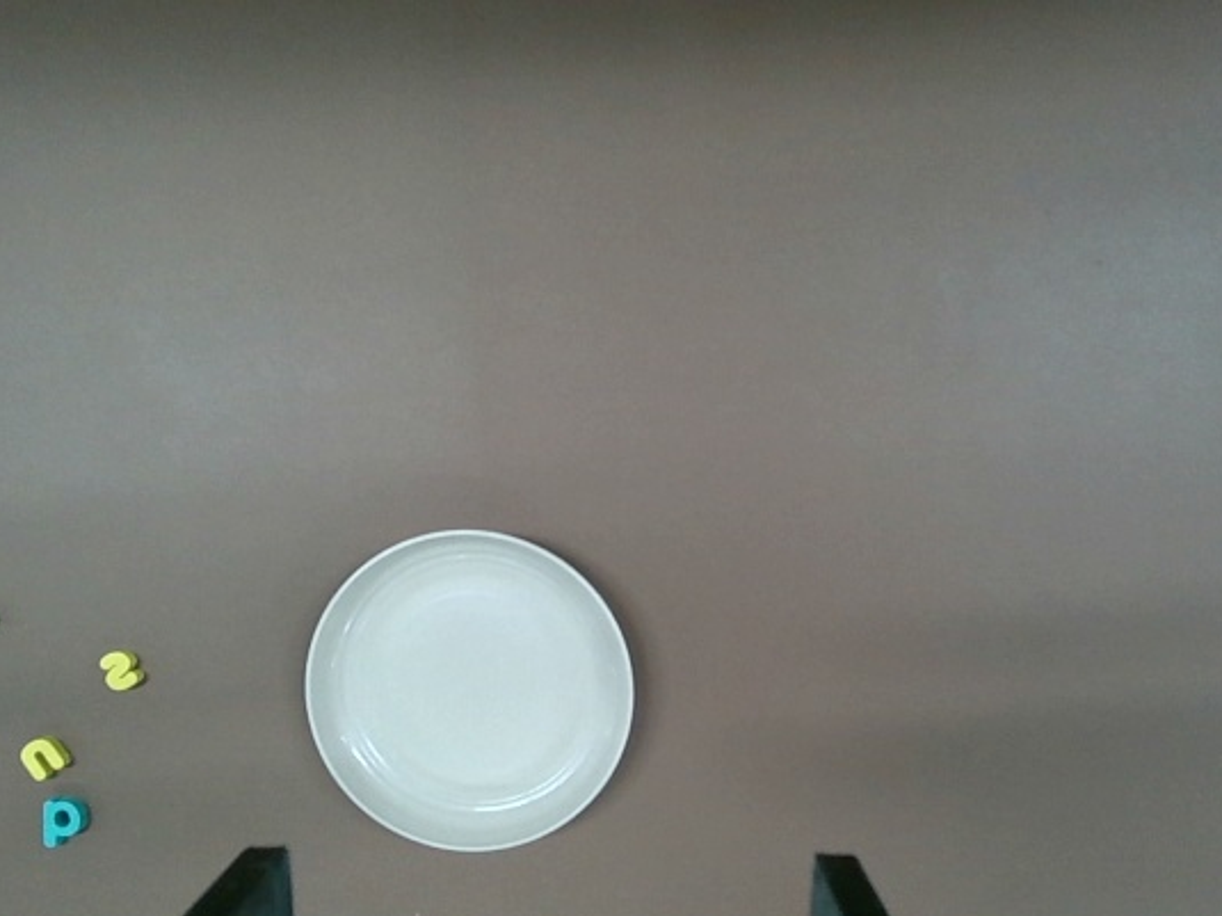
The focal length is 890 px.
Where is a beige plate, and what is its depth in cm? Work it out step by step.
Location: (469, 688)
Opposite edges: (304, 690), (633, 690)
Size in the image = 633 − 304 = 329 px
Physical size ≈ 20.1 cm
Depth = focal length × physical size / size in the image = 890 × 20.1 / 329 = 54.4 cm
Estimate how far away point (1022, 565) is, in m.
0.540
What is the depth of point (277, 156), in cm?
52.6
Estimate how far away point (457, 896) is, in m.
0.573
